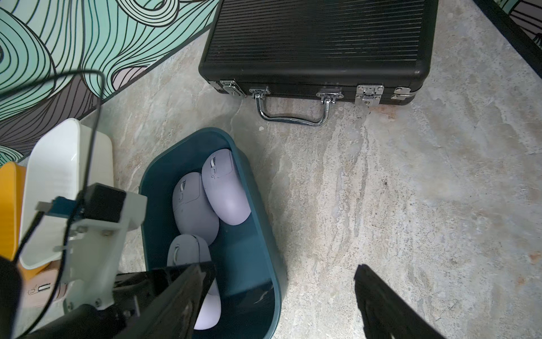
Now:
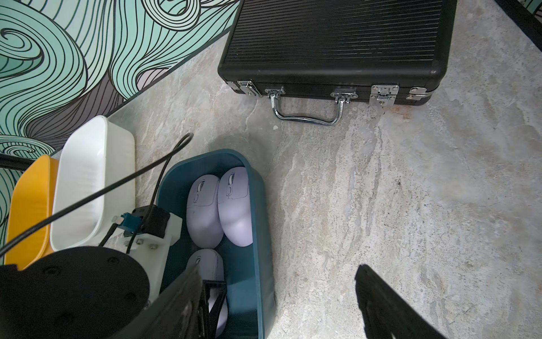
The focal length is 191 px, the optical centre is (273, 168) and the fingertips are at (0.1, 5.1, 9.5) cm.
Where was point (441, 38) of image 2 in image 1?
[424, 37]
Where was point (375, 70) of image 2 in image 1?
[360, 70]
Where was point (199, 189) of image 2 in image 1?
[182, 188]
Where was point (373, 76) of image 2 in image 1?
[358, 76]
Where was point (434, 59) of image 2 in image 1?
[418, 59]
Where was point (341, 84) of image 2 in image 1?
[326, 84]
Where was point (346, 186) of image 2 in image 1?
[334, 188]
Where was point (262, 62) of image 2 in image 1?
[245, 61]
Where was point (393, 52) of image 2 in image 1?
[377, 52]
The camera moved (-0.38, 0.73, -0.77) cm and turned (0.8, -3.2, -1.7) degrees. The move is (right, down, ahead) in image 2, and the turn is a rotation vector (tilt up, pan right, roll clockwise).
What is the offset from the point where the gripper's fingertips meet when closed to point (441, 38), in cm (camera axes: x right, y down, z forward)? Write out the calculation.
In image 1: (424, 37)
Lens distortion: small
Corrected for the turn = (424, 37) rotated by (-0.8, 3.2, 1.7) degrees = (445, 40)
Disparity in x = 445 - 441 = 4 px, too small to triangulate
Depth: about 19.4 cm
Right of the camera: about 17.1 cm
Down from the camera: about -12.4 cm
Offset = (right, down, depth) - fingertips = (17.1, -12.4, 19.4) - (0.1, 5.1, 9.5) = (17.0, -17.5, 9.9) cm
Between the fingers? no
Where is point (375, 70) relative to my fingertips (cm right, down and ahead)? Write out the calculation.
In image 1: (360, 70)
Lens distortion: small
Corrected for the turn = (360, 70) rotated by (-0.8, 3.2, 1.7) degrees = (375, 73)
Disparity in y = 73 - 70 = 3 px, too small to triangulate
Depth: about 21.5 cm
Right of the camera: about 11.5 cm
Down from the camera: about -10.3 cm
Offset = (right, down, depth) - fingertips = (11.5, -10.3, 21.5) - (0.1, 5.1, 9.5) = (11.4, -15.4, 12.0) cm
Between the fingers? no
